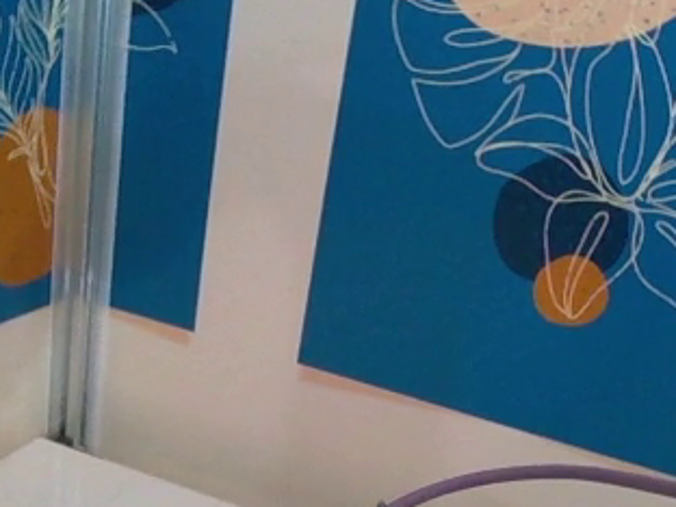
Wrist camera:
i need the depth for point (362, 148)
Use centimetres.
74.6 centimetres
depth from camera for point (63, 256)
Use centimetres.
84.4 centimetres
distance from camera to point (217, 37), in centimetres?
77.7 centimetres
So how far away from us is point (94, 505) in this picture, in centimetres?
74.6 centimetres
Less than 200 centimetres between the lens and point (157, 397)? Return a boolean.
true
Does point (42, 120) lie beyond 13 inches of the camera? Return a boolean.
true
